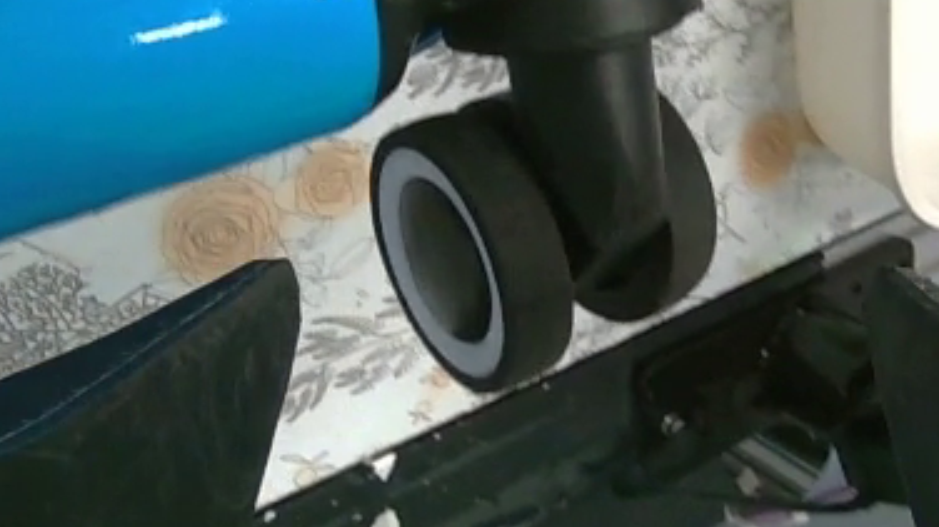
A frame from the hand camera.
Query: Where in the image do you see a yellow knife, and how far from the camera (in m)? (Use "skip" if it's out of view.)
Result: skip
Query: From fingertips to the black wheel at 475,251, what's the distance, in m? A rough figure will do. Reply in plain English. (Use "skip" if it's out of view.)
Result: The straight-line distance between the gripper tips and the black wheel at 475,251 is 0.03 metres.
